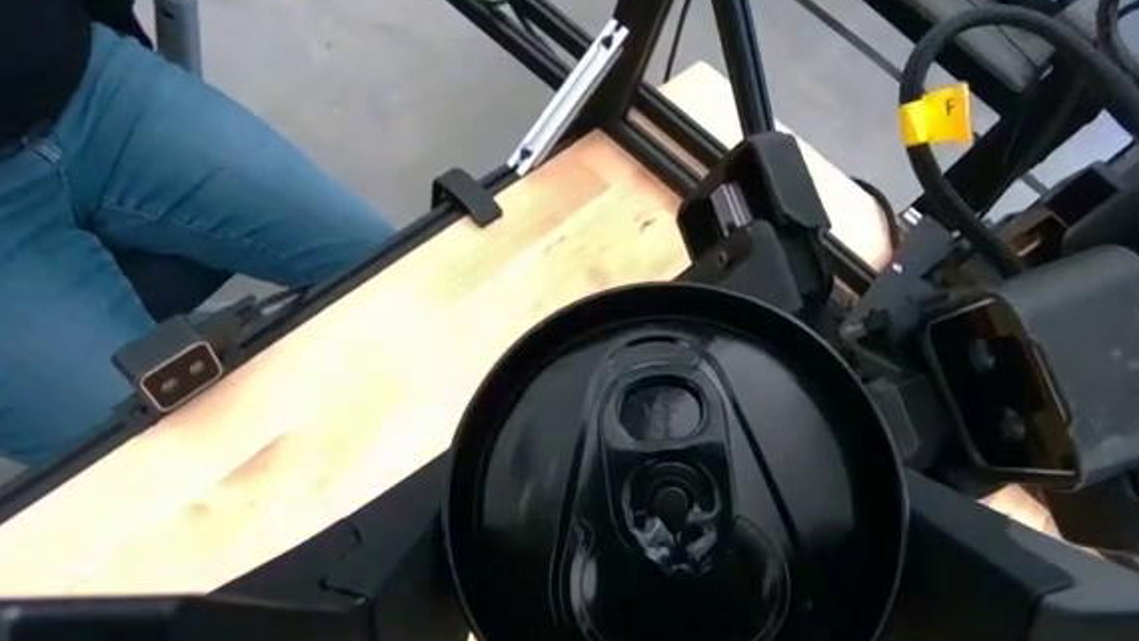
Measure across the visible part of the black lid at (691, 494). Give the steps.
True size: about 5.7 cm
Edge pixels: (450, 494), (902, 494)
Size in pixels = 902 - 450 = 452 px
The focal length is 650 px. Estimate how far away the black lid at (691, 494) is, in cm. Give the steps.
Depth = focal length * true size / size in pixels = 650 * 5.7 / 452 = 8.2 cm
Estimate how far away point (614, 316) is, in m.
0.09
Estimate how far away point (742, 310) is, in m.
0.09
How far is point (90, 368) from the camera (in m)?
0.60
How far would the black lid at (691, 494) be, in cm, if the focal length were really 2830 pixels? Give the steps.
Depth = focal length * true size / size in pixels = 2830 * 5.7 / 452 = 35.7 cm
